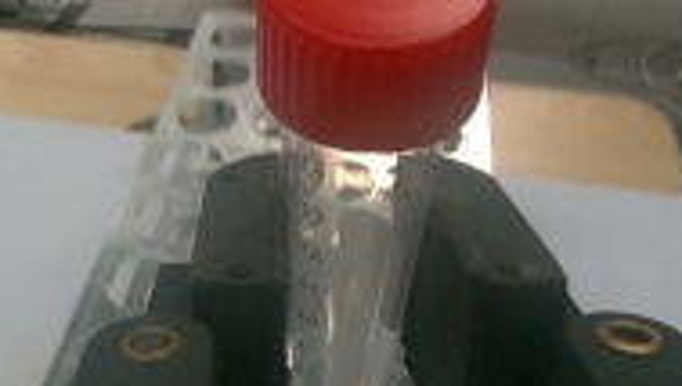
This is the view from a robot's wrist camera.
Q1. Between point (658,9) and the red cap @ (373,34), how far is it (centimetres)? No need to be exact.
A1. 213

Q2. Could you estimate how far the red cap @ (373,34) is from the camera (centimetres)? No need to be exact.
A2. 6

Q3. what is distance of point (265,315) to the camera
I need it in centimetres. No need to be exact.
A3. 7

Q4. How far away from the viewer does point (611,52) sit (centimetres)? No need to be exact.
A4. 184

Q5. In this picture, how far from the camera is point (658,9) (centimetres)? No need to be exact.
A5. 200

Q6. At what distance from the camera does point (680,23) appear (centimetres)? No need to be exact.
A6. 196

